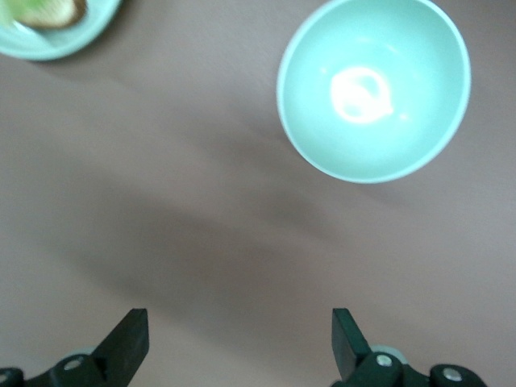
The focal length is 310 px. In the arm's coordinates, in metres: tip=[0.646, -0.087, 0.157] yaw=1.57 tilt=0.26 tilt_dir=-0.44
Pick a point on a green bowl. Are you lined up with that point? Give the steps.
Green bowl: pixel (372, 89)
Where the gripper would land: (268, 207)
Error right in the image ≈ 0.092 m
Error up in the image ≈ 0.111 m
Image right, in the arm's axes = (cos(yaw), sin(yaw)) = (cos(1.57), sin(1.57)) = (0.001, 1.000)
Image up, in the arm's axes = (-sin(yaw), cos(yaw)) = (-1.000, 0.001)
Move = error right × image right + error up × image up = 0.092 × (0.001, 1.000) + 0.111 × (-1.000, 0.001) = (-0.111, 0.092) m
Target = tip + move = (0.646, -0.087) + (-0.111, 0.092) = (0.535, 0.005) m
Length of the move = √((-0.111)² + 0.092²) = 0.144 m
Lined up (within 0.02 m)? 0.144 ≥ 0.02, so no
